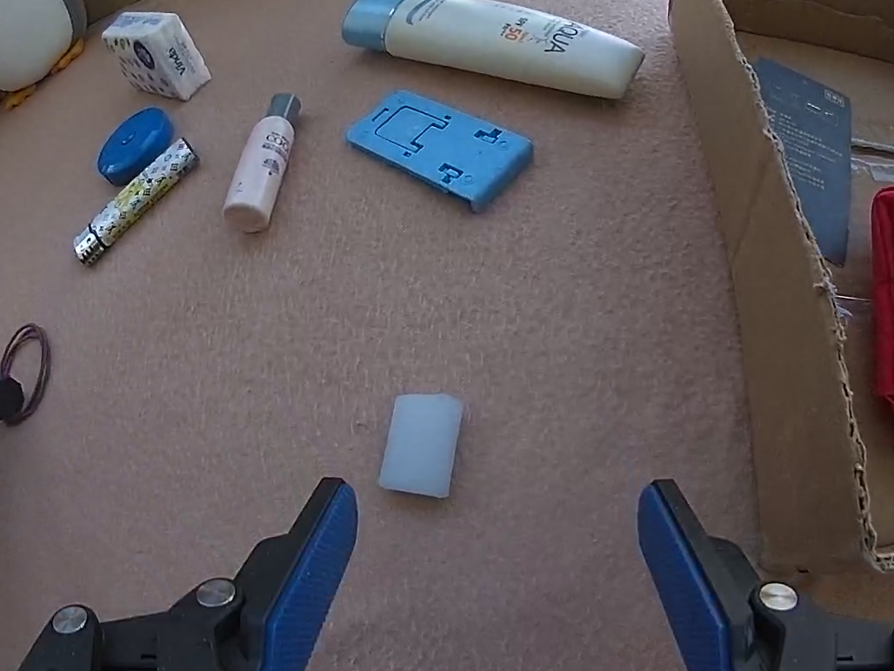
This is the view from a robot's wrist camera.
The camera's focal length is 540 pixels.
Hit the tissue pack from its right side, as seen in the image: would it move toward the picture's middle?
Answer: no
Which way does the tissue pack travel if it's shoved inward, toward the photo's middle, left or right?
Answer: right
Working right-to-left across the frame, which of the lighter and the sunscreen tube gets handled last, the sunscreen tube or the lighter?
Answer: the lighter
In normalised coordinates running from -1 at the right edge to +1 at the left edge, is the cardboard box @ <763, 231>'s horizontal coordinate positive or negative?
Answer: negative
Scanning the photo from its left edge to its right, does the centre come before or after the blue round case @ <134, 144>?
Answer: after
